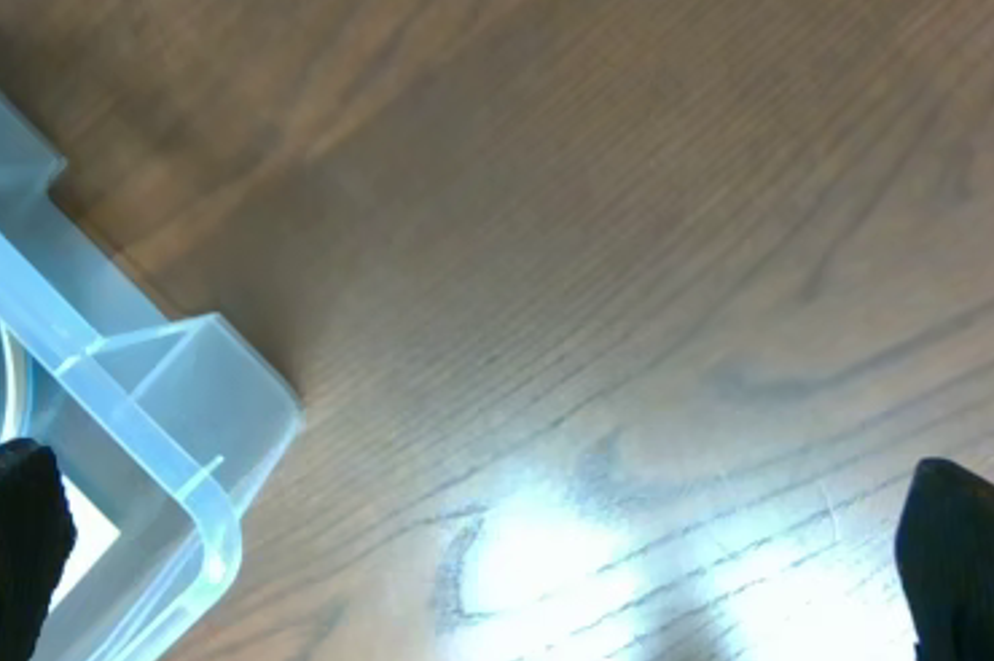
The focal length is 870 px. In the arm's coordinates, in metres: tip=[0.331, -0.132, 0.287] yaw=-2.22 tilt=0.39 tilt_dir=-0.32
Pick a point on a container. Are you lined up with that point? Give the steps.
Container: pixel (165, 412)
Going straight down, the gripper lands at: (564, 245)
Gap right in the picture ≈ -0.142 m
Gap up in the picture ≈ -0.054 m
Picture right, in the arm's axes = (cos(yaw), sin(yaw)) = (cos(-2.22), sin(-2.22)) = (-0.605, -0.797)
Picture up, in the arm's axes = (-sin(yaw), cos(yaw)) = (0.797, -0.605)
Move = gap right × picture right + gap up × picture up = -0.142 × (-0.605, -0.797) + (-0.054) × (0.797, -0.605) = (0.043, 0.146) m
New position = tip + move = (0.331, -0.132) + (0.043, 0.146) = (0.374, 0.014) m
Length of the move = √(0.043² + 0.146²) = 0.152 m
Lined up (within 0.02 m)? 0.152 ≥ 0.02, so no
